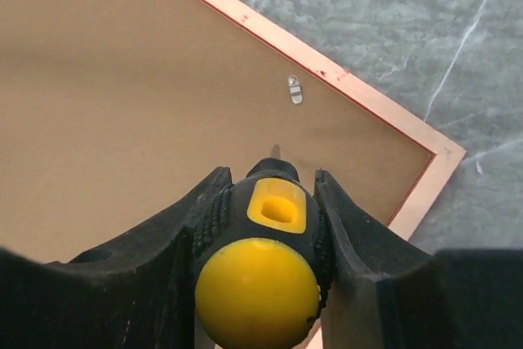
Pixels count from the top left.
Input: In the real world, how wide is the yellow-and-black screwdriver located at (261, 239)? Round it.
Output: About 4 cm
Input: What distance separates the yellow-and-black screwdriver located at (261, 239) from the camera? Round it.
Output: About 9 cm
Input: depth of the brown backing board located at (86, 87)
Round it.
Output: About 34 cm
